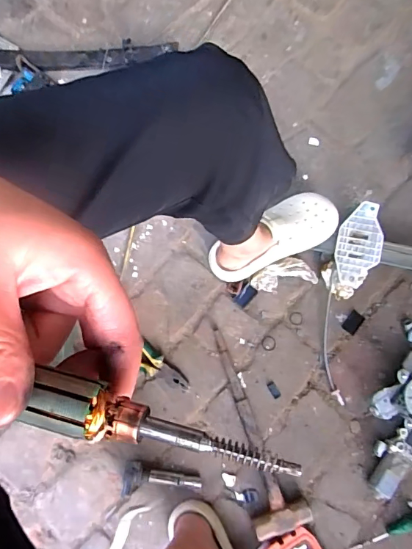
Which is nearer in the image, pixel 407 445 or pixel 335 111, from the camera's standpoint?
pixel 407 445

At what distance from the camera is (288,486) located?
796 mm

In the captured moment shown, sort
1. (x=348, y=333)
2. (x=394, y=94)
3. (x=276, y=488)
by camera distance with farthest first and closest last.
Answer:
(x=394, y=94) > (x=348, y=333) > (x=276, y=488)

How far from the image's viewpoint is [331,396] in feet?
2.65

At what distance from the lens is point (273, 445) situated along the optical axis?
0.80 metres

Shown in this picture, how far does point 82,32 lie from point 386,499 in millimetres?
1124

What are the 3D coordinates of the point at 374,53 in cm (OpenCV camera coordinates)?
(36.6, -47.9, 93.5)

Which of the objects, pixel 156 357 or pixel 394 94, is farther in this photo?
pixel 394 94

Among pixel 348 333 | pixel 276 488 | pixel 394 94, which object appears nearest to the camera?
pixel 276 488

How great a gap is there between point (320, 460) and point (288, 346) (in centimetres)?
21.2

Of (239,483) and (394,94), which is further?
(394,94)

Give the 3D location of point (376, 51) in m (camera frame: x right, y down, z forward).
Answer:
(0.370, -0.486, 0.936)

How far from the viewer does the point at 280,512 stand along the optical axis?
743 millimetres

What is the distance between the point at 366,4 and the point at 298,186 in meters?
0.45

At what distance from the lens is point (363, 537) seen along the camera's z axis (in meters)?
0.77

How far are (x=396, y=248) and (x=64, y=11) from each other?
88.0cm

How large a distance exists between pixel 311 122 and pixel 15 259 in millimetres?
857

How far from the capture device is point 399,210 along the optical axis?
89.3 centimetres

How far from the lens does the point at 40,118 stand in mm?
415

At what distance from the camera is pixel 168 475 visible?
2.511 feet

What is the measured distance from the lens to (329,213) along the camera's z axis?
797mm

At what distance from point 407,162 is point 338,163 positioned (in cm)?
14.3

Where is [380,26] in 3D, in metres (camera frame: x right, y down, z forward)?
(0.383, -0.546, 0.946)
